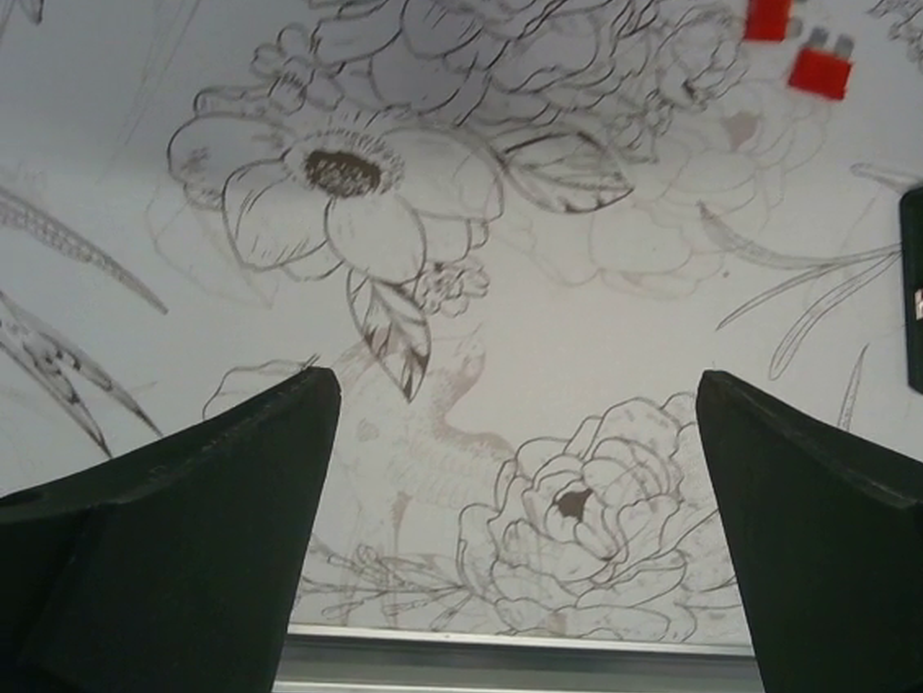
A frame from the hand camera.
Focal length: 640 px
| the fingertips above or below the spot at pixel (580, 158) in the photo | Below |
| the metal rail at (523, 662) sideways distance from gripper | Right: 0.006 meters |
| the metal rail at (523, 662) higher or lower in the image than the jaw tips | Lower |
